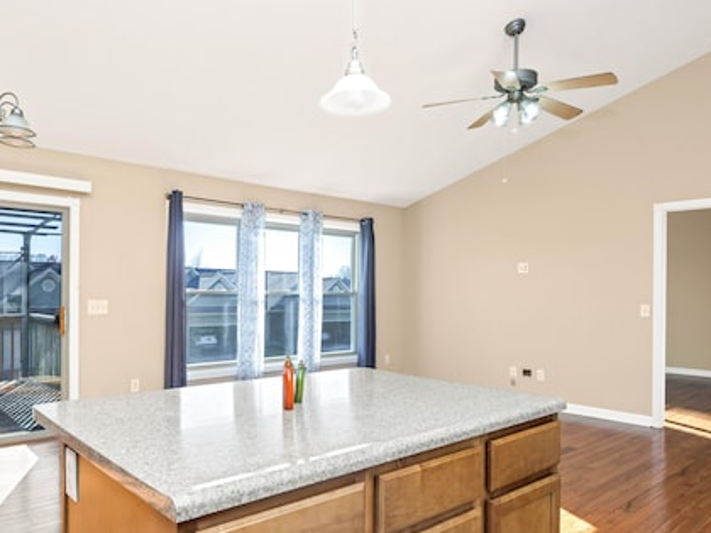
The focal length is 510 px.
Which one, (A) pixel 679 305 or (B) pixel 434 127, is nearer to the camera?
(B) pixel 434 127

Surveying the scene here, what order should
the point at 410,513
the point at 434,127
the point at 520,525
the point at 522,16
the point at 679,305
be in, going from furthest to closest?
1. the point at 679,305
2. the point at 434,127
3. the point at 522,16
4. the point at 520,525
5. the point at 410,513

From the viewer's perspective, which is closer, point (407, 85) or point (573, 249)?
point (407, 85)

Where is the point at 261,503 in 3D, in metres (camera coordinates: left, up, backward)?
(0.20, -0.50, -1.04)

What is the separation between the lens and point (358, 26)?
3.80 m

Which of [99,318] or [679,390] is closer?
[99,318]

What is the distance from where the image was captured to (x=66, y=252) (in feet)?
14.2

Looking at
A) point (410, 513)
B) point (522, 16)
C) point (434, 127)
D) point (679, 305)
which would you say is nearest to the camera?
point (410, 513)

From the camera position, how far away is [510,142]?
637 cm

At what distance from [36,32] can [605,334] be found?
578 cm

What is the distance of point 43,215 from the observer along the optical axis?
14.1 feet

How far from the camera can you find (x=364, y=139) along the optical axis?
541 cm

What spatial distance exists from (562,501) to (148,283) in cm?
387

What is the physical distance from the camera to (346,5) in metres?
3.58

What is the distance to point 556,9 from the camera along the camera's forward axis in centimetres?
422

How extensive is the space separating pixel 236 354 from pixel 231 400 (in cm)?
403

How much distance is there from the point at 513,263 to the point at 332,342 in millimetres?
2452

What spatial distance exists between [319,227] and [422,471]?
505cm

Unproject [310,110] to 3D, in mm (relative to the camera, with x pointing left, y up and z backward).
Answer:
(427, 1380, -4674)

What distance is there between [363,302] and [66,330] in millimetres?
3675

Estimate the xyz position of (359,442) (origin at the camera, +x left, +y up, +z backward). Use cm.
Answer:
(-1, -46, -132)

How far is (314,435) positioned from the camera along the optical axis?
1.37m

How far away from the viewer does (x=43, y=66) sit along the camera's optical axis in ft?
11.1
